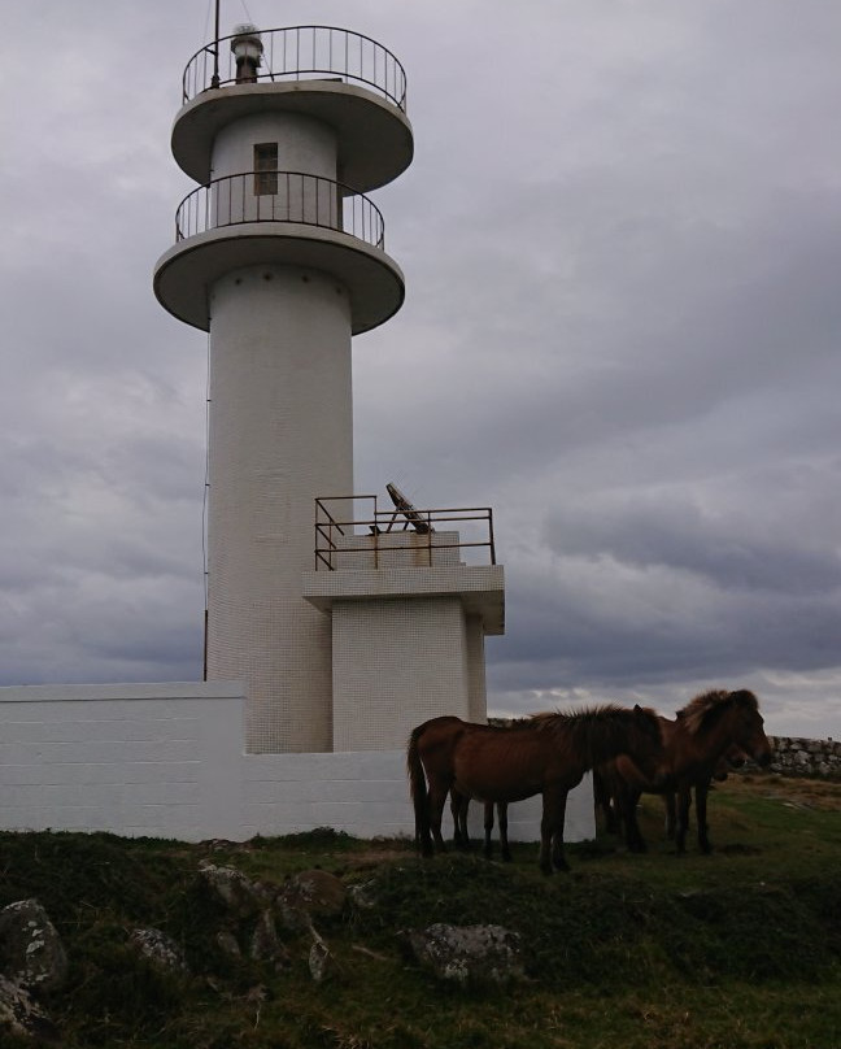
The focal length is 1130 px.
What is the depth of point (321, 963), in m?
8.91
